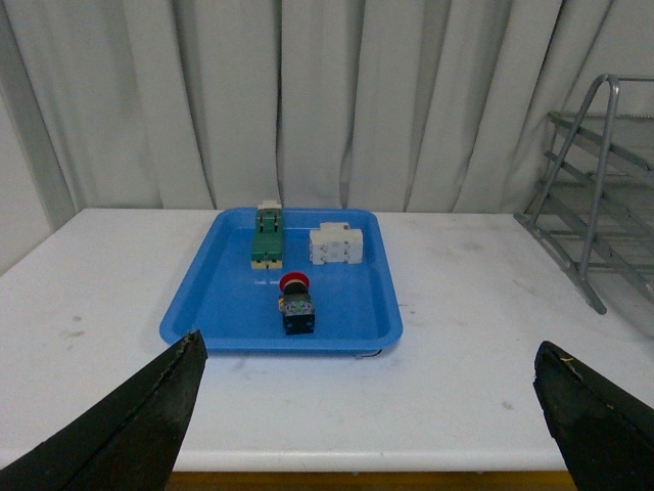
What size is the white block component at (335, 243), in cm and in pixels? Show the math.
Actual span ≈ 7.6 cm
Edge pixels: (310, 243), (362, 243)
Span in the image = 362 - 310 = 52 px
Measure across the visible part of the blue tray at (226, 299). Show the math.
Actual span ≈ 26.2 cm
Edge pixels: (184, 278), (391, 282)
Span in the image = √((391 - 184)² + (282 - 278)²) = 207 px
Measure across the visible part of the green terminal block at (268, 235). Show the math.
Actual span ≈ 4.1 cm
Edge pixels: (254, 235), (282, 235)
Span in the image = 282 - 254 = 28 px
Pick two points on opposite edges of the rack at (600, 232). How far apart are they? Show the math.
Actual span ≈ 26.5 cm
Edge pixels: (584, 98), (584, 296)
Span in the image = 296 - 98 = 198 px
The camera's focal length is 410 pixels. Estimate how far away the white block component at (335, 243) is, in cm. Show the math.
Distance from the camera = focal length × actual span / span in the image = 410 × 7.6 / 52 = 59.9 cm
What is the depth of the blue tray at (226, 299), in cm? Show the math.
Distance from the camera = focal length × actual span / span in the image = 410 × 26.2 / 207 = 51.9 cm
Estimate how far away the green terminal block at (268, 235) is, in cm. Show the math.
Distance from the camera = focal length × actual span / span in the image = 410 × 4.1 / 28 = 60.0 cm
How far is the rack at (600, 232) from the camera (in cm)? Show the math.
Distance from the camera = focal length × actual span / span in the image = 410 × 26.5 / 198 = 54.9 cm
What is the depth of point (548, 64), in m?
0.59
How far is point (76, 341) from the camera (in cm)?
46.4
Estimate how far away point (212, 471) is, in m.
0.35
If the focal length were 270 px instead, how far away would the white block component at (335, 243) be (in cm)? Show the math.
Distance from the camera = focal length × actual span / span in the image = 270 × 7.6 / 52 = 39.5 cm
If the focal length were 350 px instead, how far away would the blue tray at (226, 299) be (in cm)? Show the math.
Distance from the camera = focal length × actual span / span in the image = 350 × 26.2 / 207 = 44.3 cm
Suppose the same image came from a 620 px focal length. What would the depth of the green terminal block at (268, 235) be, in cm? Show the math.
Distance from the camera = focal length × actual span / span in the image = 620 × 4.1 / 28 = 90.8 cm
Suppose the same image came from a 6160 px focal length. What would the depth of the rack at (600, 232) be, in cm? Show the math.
Distance from the camera = focal length × actual span / span in the image = 6160 × 26.5 / 198 = 824.4 cm
